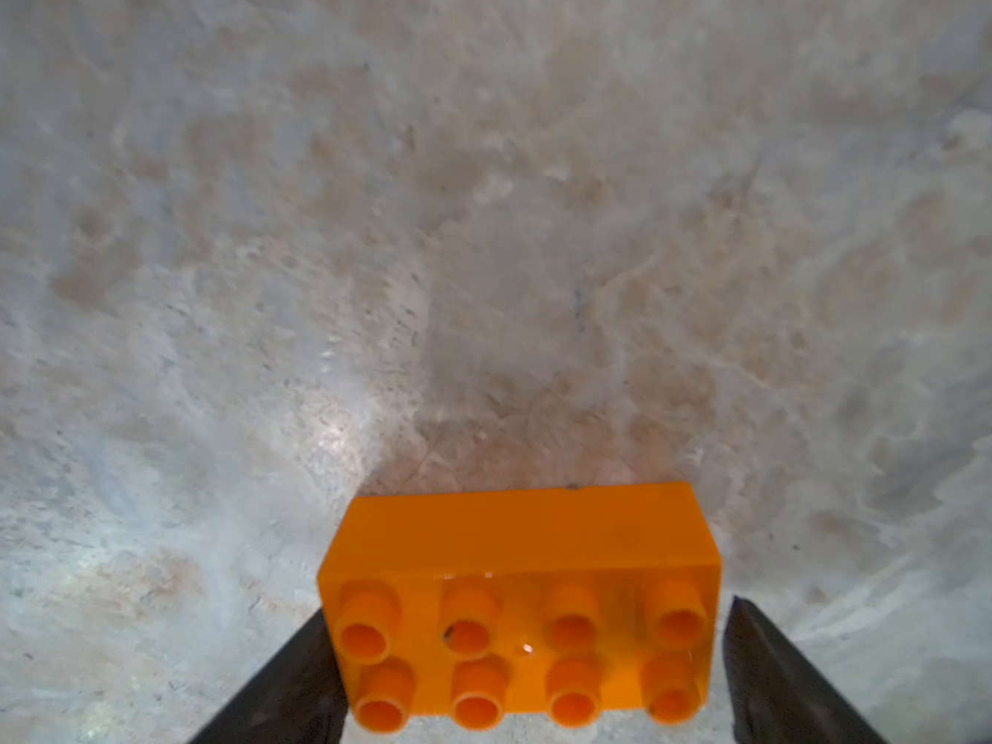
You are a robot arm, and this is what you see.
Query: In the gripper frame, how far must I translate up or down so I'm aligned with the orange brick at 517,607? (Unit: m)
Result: 0.017 meters up.
